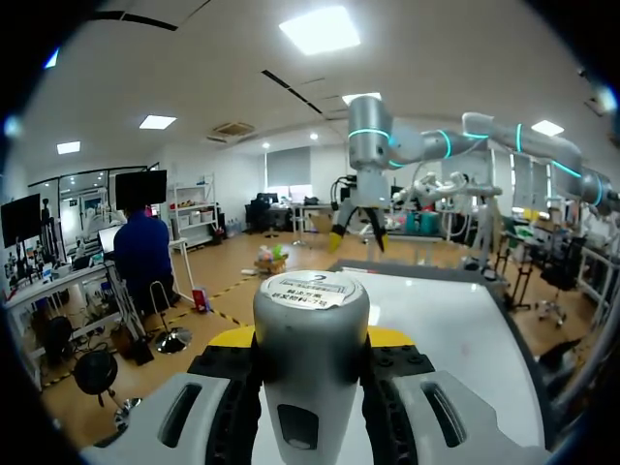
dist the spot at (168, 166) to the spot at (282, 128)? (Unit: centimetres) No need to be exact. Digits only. 280
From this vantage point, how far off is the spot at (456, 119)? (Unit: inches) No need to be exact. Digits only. 106
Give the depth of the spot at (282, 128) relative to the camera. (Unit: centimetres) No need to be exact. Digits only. 405
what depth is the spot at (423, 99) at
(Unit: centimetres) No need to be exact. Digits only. 230
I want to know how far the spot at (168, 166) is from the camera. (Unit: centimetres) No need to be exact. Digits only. 360
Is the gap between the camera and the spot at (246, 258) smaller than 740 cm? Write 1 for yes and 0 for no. 1
